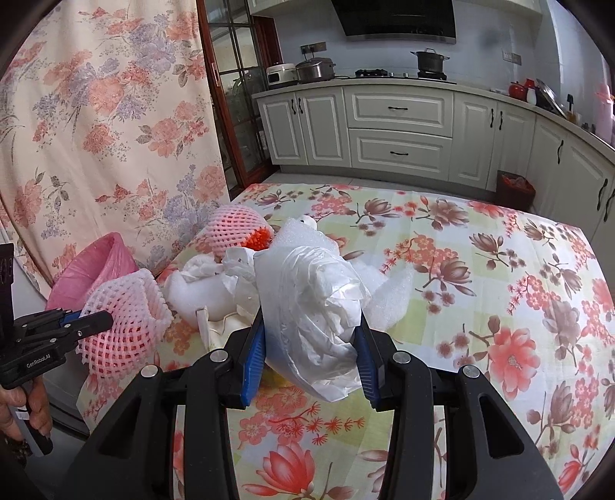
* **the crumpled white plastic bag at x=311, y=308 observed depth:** 91 millimetres
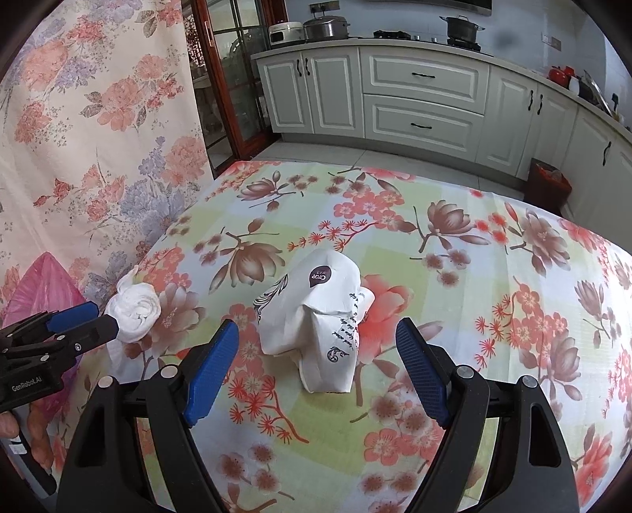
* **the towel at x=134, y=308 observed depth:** 157 millimetres
